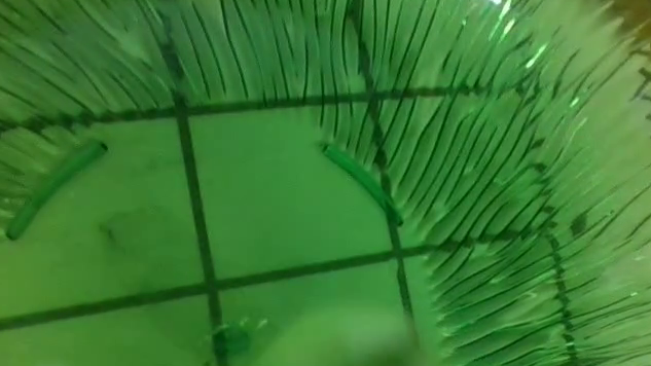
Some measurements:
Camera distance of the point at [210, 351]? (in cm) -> It's 20cm away.
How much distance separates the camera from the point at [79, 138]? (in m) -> About 0.20m.
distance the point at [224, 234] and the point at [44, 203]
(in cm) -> About 4cm apart.
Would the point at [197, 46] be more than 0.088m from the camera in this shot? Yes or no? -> yes
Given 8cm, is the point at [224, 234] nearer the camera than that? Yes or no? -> no
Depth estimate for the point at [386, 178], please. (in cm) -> That's 23cm.
